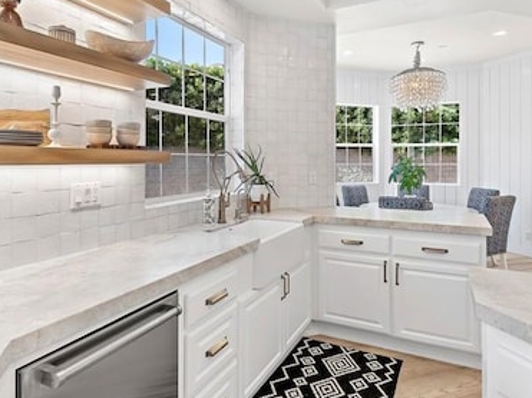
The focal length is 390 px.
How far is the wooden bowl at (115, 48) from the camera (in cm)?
172.9
